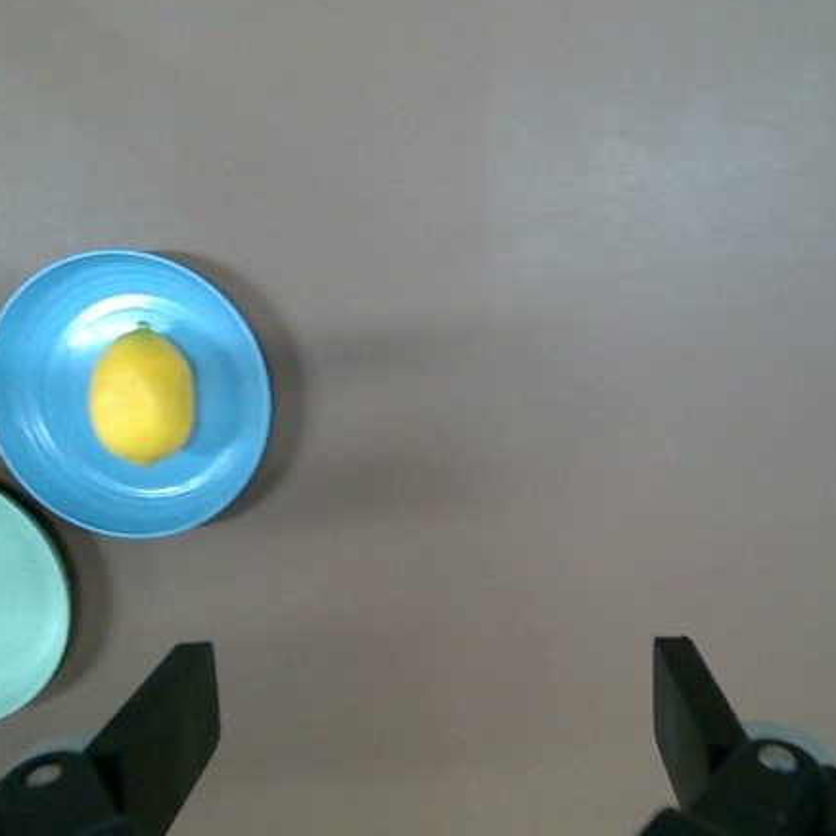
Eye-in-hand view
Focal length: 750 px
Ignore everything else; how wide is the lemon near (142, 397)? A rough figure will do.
About 7 centimetres

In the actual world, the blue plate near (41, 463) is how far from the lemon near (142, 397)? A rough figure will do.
About 12 centimetres

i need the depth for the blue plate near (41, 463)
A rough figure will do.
About 51 centimetres

